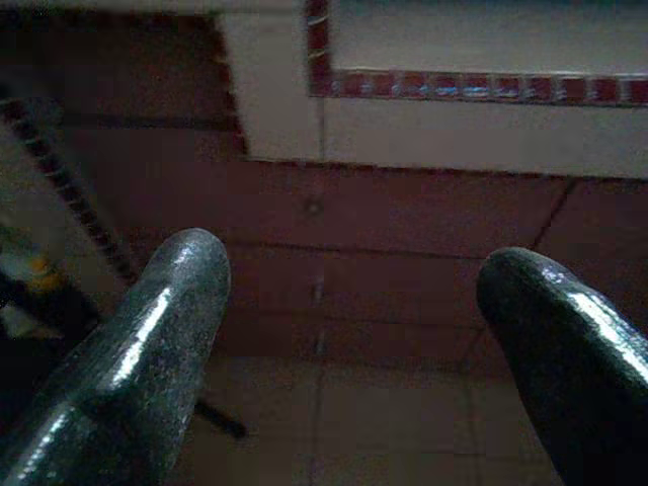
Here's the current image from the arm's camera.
Does the surface at (437, 96) fall at a range of less than 500mm from the camera? Reply YES or NO. Answer: YES
Does the surface at (358, 373) fall at a range of less than 1000mm from the camera? Reply YES or NO. Answer: YES
Does the surface at (558, 371) fall at a range of less than 90mm from the camera? Reply YES or NO. Answer: YES
Does the surface at (564, 215) fall at a range of less than 190mm from the camera? Reply YES or NO. Answer: NO
Does the surface at (599, 371) fall at a range of less than 32mm from the camera? Reply YES or NO. Answer: NO
Does the surface at (60, 150) fall at a range of less than 1000mm from the camera? Reply YES or NO. Answer: YES
Is the separation between the surface at (513, 290) and the camera under 100mm? Reply YES or NO. Answer: YES
I need the actual distance from the surface at (437, 96) to the surface at (564, 215), not the on-screen one. Answer: 220mm
